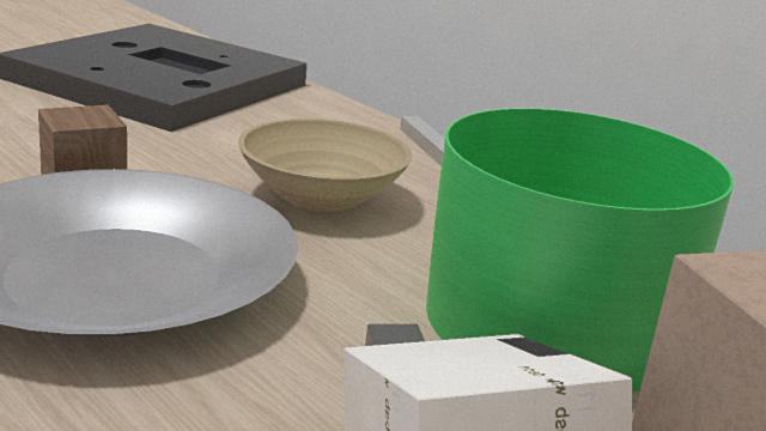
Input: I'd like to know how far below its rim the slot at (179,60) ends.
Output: approximately 0.010 meters
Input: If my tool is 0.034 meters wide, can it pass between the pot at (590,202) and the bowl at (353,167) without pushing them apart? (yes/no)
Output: yes
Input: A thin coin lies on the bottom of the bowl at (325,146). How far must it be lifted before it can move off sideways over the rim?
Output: approximately 0.028 meters
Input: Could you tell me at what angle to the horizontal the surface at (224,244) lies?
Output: approximately 24 deg
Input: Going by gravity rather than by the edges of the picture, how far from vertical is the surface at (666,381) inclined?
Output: approximately 0 deg
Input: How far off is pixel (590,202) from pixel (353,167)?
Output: approximately 0.165 meters
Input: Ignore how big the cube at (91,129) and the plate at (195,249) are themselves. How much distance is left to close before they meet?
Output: approximately 0.016 meters
